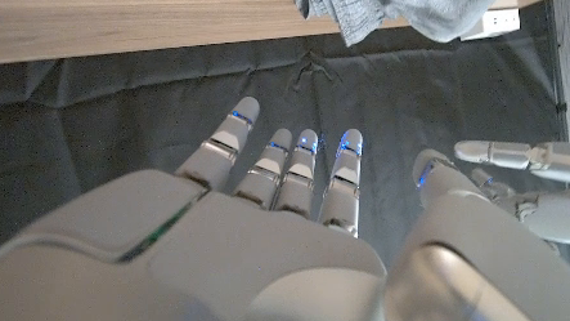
- Work out how far the point at 52,155 is from the camera's viewpoint.
- About 45cm.
- Report the depth value at the point at 58,165.
- About 45cm.
- Compute the depth of the point at 390,111 in camera coordinates.
- About 59cm.
- I'd like the distance from the camera to the point at 345,89.
- About 56cm.
- What depth does the camera see the point at 488,27 at?
- About 61cm.
- Estimate how far from the lens the point at 557,92 is.
- About 75cm.
- Find the distance between the point at 519,108 and the camera.
- About 71cm.
